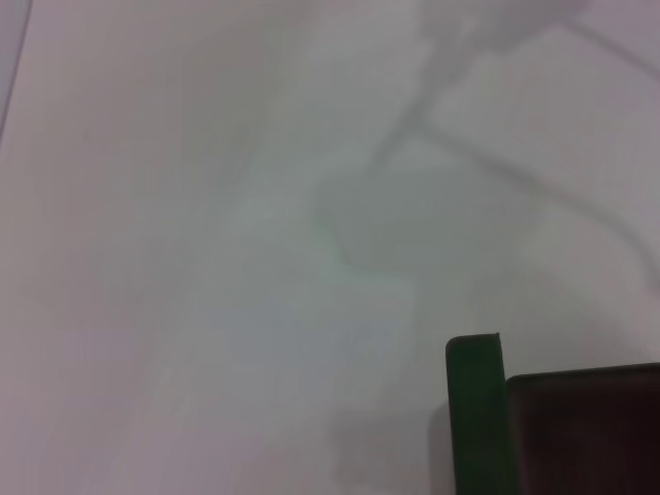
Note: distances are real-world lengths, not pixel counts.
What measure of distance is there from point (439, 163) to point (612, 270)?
9.4cm

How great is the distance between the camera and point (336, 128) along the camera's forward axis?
340 mm

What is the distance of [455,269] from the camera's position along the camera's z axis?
11.38 inches

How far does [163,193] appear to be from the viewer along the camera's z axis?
0.376 meters

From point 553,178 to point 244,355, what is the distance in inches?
6.66

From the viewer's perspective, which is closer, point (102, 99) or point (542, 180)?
point (542, 180)

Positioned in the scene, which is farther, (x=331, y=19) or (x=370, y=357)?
(x=331, y=19)

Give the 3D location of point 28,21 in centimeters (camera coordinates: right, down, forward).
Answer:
(-22.8, -17.8, 49.0)

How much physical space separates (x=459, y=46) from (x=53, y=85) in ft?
0.962

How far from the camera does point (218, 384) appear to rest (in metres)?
0.314

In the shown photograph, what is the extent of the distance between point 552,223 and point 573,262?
21mm

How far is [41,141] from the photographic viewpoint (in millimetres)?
437

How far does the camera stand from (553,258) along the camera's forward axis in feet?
0.899

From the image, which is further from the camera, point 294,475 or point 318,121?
point 318,121

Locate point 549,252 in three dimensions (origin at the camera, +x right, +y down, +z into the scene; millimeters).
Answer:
(99, 0, 276)

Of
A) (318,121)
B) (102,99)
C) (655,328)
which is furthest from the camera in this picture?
(102,99)

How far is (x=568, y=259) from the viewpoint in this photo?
272mm

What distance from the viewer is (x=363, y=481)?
0.880 ft

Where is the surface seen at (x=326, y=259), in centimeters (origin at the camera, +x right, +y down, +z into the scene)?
(0.2, 0.4, 31.7)

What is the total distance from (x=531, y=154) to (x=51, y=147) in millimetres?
314

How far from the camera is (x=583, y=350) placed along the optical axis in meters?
0.255

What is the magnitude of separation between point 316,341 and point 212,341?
0.190 ft

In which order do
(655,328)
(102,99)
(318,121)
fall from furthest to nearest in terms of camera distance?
(102,99), (318,121), (655,328)
